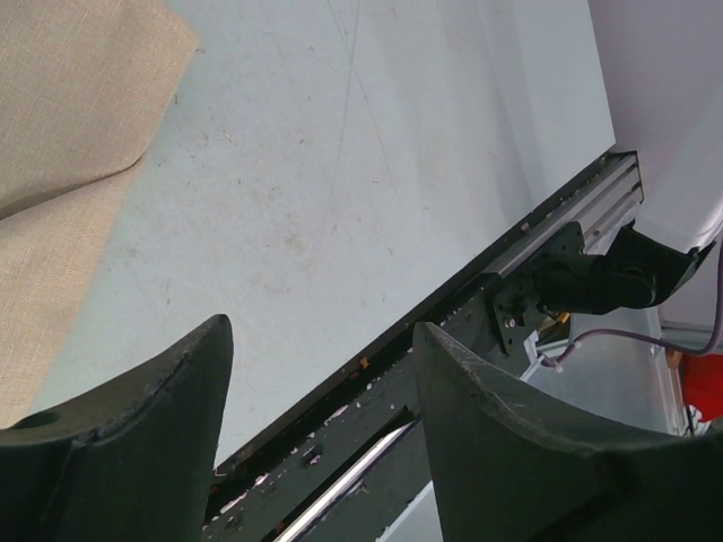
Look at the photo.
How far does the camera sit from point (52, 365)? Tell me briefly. Maybe 24.5 cm.
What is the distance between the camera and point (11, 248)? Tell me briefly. About 21.3 cm from the camera.
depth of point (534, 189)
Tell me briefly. Somewhere near 56.1 cm.
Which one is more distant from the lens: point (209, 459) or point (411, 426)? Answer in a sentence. Point (411, 426) is the more distant one.
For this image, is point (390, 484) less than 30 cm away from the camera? nope
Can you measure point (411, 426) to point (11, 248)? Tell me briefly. Just about 33.0 cm.
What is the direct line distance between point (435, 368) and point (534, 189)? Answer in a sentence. That's roughly 48.8 cm.
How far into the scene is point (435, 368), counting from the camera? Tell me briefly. About 12.0 cm.
